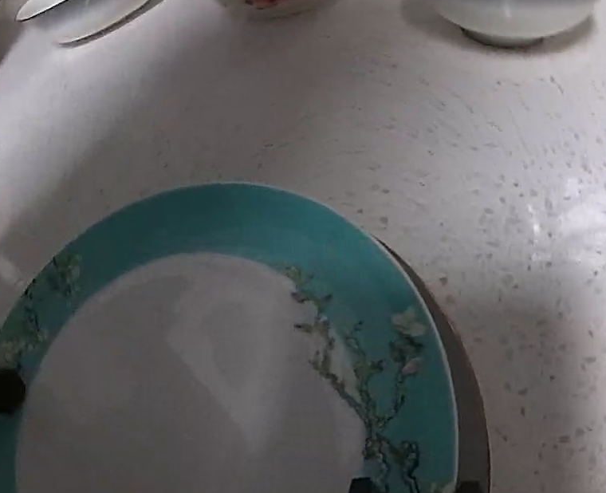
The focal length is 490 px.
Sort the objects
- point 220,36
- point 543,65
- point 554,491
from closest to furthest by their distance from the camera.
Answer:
point 554,491 < point 543,65 < point 220,36

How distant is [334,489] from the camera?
0.119 m

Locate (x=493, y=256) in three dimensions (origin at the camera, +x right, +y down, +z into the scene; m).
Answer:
(0.061, 0.002, 0.149)

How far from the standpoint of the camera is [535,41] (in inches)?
8.34

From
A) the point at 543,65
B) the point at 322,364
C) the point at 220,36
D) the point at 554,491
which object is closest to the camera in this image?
the point at 554,491

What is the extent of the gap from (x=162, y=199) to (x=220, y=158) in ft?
0.130

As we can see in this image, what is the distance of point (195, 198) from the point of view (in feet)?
0.587

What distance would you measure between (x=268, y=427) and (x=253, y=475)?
15 millimetres

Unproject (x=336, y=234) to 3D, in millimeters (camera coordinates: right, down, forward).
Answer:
(10, -4, 152)

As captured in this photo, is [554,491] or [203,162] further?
[203,162]

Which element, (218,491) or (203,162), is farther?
(203,162)

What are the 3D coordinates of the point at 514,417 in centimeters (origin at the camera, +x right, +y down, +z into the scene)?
(5.7, 4.5, 11.7)

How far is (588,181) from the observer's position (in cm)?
16.0

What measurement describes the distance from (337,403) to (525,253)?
0.077m

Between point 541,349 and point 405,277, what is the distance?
4.5cm

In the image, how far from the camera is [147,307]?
17.4 centimetres

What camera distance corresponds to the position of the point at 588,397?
11.5 centimetres

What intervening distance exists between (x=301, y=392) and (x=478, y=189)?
94mm

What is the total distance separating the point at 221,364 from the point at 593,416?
0.374 feet

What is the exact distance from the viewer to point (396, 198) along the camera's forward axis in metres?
0.173

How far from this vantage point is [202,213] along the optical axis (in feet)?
0.587

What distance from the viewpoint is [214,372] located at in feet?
0.494

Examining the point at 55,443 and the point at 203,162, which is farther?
the point at 203,162
